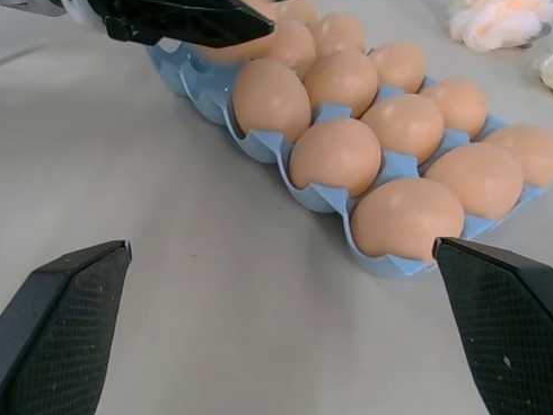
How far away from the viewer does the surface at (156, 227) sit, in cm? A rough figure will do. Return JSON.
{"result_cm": 22}

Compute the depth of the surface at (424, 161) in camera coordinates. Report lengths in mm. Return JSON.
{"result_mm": 247}

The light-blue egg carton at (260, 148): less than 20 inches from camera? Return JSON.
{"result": true}

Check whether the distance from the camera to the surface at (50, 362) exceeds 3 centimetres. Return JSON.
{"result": true}

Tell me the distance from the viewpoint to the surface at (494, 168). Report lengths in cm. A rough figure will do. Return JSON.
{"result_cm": 22}

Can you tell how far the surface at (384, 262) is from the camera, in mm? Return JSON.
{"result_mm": 197}

